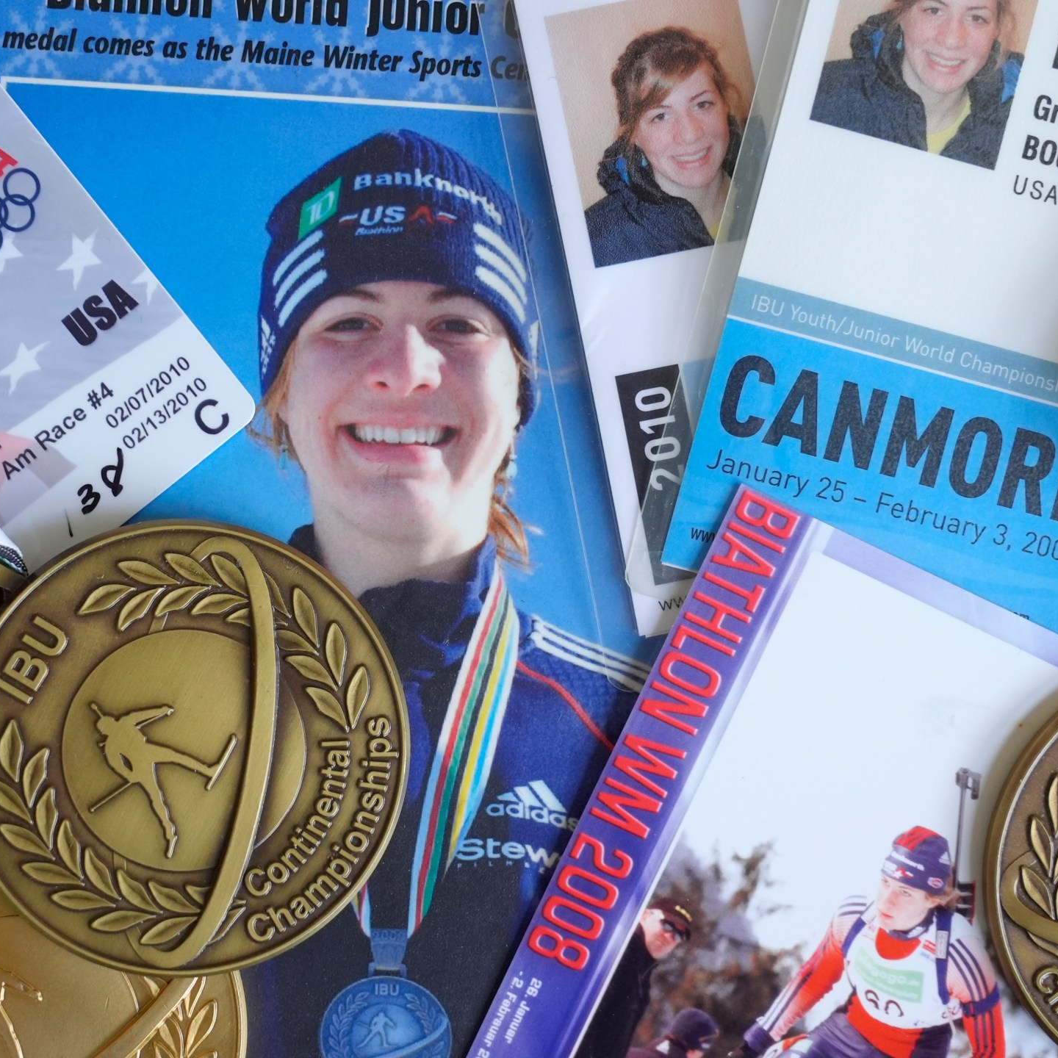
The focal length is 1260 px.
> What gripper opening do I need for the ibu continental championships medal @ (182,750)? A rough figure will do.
My estimate is 7 centimeters.
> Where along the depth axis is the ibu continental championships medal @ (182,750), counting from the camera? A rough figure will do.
I'd estimate 19 centimeters.
